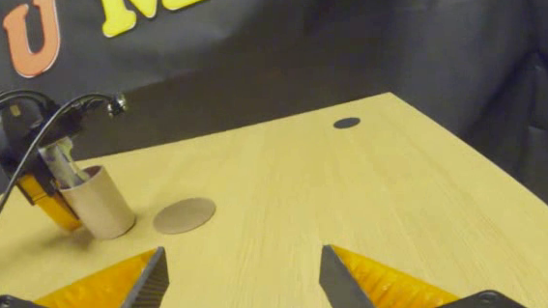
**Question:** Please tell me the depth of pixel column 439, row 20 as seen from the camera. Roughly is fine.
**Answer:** 0.56 m.

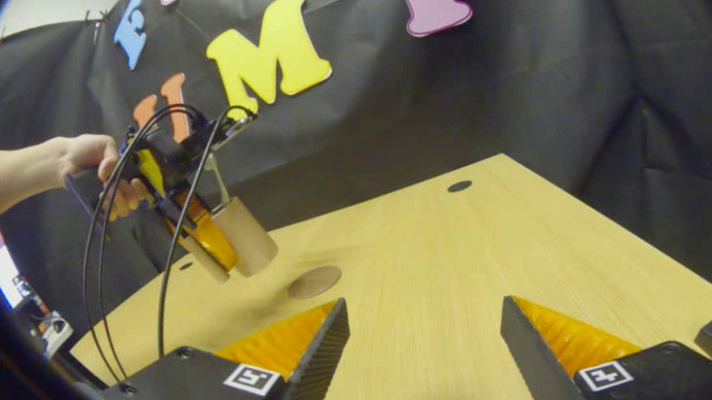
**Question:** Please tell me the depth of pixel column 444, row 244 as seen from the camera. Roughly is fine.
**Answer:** 0.41 m.

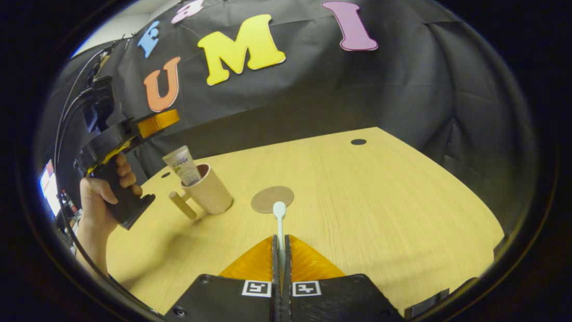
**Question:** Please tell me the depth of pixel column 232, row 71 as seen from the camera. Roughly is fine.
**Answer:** 0.57 m.

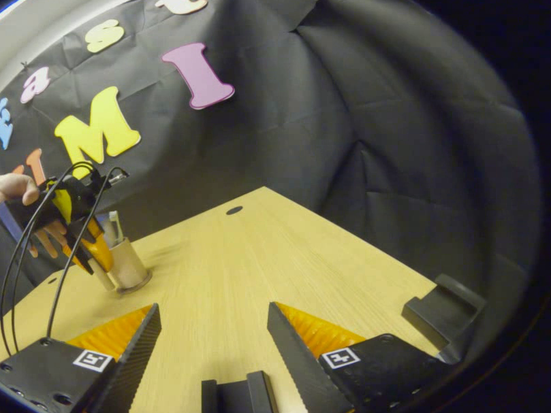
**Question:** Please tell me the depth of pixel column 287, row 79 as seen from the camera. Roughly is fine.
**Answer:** 0.65 m.

